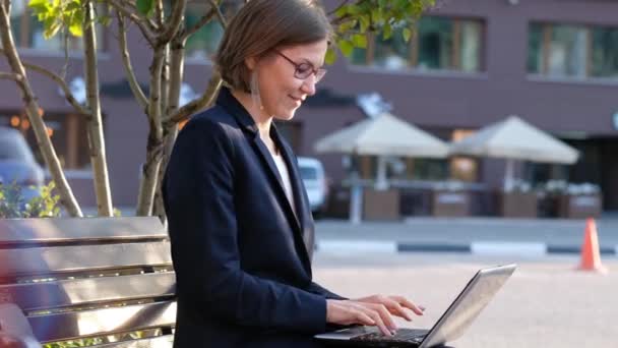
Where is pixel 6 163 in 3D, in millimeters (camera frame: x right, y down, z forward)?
(-3732, -132, 14148)

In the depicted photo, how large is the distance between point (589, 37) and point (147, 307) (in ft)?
97.4

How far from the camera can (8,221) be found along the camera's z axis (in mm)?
3154

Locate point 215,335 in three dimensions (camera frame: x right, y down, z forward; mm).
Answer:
(-227, 393, 2799)

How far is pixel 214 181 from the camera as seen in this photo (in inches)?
108

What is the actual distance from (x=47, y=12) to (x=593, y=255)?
1035 centimetres

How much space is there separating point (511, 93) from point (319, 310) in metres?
28.5

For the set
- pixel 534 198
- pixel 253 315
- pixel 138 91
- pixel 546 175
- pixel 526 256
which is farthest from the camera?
pixel 546 175

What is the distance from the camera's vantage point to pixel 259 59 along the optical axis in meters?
2.91

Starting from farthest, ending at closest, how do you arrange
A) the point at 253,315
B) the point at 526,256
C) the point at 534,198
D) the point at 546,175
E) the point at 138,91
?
the point at 546,175, the point at 534,198, the point at 526,256, the point at 138,91, the point at 253,315

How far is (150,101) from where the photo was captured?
5.03m

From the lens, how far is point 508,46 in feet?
100

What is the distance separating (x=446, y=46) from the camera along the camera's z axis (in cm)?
3064

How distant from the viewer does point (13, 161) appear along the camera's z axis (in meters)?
14.4

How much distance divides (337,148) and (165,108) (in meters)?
20.3

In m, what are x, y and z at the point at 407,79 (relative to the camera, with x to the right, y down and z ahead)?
(2.56, -2.46, 29.94)

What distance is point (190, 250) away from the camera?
2738 mm

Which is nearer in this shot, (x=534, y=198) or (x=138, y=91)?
(x=138, y=91)

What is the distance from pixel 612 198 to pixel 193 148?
3439 cm

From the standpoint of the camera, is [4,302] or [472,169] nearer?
[4,302]

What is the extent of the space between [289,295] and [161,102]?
261cm

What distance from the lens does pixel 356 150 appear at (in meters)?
25.0

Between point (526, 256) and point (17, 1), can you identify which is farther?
point (17, 1)
